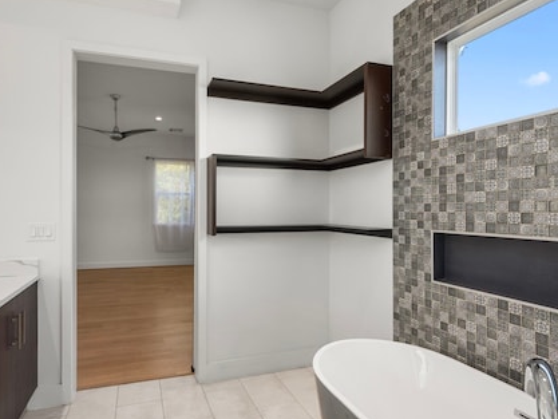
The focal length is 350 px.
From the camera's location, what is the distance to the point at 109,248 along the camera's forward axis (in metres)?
6.80

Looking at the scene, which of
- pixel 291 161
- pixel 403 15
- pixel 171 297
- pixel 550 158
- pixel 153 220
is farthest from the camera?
pixel 153 220

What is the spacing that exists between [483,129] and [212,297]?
6.48 feet

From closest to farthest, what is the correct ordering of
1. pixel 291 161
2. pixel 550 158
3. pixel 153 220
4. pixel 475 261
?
pixel 550 158 < pixel 475 261 < pixel 291 161 < pixel 153 220

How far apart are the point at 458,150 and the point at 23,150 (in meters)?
2.53

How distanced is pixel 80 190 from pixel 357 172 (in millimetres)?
6029

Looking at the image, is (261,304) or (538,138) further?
(261,304)

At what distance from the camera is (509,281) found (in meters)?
1.73

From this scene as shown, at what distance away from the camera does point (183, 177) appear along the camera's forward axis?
723cm

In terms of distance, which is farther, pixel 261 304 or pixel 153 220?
pixel 153 220

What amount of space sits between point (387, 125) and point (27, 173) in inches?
91.0

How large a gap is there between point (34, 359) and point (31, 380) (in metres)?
0.12

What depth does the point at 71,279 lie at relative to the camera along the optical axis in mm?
2158

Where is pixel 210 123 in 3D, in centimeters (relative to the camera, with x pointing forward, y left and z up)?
(256, 53, 65)

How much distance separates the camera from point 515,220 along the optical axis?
5.38 feet

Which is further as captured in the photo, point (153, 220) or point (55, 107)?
point (153, 220)

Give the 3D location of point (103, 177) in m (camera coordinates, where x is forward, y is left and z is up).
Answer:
(6.74, 3.66, 0.67)

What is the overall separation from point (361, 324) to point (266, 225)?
997 millimetres

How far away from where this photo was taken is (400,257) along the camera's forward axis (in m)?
2.22

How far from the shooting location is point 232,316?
263 centimetres

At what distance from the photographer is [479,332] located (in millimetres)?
1790

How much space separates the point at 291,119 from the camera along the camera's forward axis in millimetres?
2837

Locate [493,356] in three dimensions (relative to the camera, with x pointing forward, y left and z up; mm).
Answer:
(1732, -966, -678)
